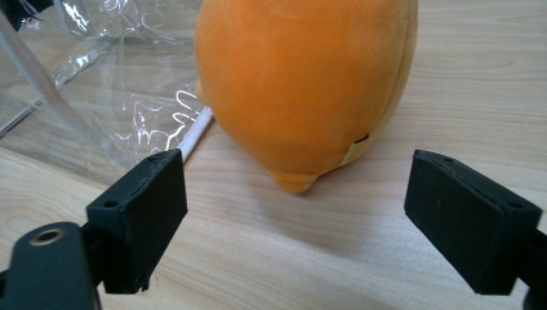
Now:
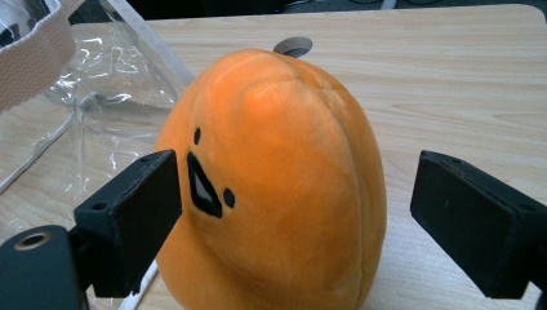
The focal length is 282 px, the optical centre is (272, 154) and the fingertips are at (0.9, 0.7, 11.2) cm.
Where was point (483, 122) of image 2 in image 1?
[487, 25]
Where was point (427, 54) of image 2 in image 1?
out of view
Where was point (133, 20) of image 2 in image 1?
out of view
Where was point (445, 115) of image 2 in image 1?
[452, 23]
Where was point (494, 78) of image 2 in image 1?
out of view
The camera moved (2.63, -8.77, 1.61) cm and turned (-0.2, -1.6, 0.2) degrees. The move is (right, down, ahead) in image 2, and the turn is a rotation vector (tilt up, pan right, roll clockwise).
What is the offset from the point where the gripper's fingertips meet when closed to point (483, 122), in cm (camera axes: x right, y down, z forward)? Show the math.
In image 1: (487, 25)
Lens distortion: small
With the camera's turn undone = (487, 25) rotated by (0.2, 1.6, -0.2) degrees = (500, 20)
Shift in y = 20 − 122 = -102 px
Pixels from centre = 20 − 154 = -134 px
Depth = (focal length × move down − pixels from centre × move ahead) / shift = (282 × (-8.77) − (-134) × 1.61) / (-102) = (-2473.14 − (-215.74)) / (-102) = -2257.4 / (-102) = 22.1 cm
Right of the camera ≈ 16.7 cm
Down from the camera ≈ -2.6 cm
Offset = (right, down, depth) − fingertips = (16.7, -2.6, 22.1) − (0.9, 0.7, 11.2) = (15.8, -3.3, 10.9) cm
Between the fingers? no
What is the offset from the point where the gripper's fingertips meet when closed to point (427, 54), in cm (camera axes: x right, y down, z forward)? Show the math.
In image 1: out of view, so can't triangulate
Estimated depth ≈ 28.2 cm
Right of the camera ≈ 15.7 cm
Down from the camera ≈ -10.1 cm
Offset = (right, down, depth) − fingertips = (15.7, -10.1, 28.2) − (0.9, 0.7, 11.2) = (14.8, -10.8, 17.0) cm
Between the fingers? no
